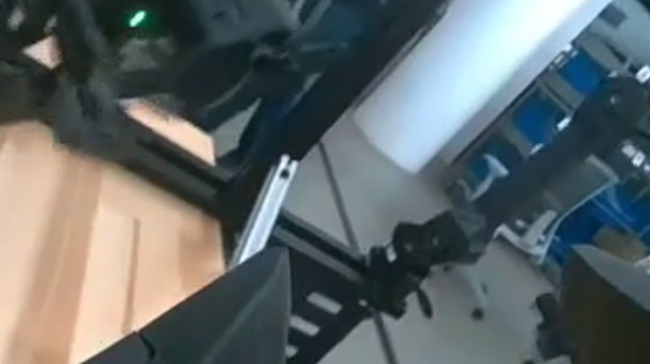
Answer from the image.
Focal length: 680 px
The camera sees pixel (x=505, y=138) at a depth of 5.06 metres.
The 3D distance between pixel (x=505, y=138) and pixel (x=380, y=59) comes to 4.57 metres.
From the viewpoint of this photo, pixel (x=140, y=157) is 0.73 metres away.
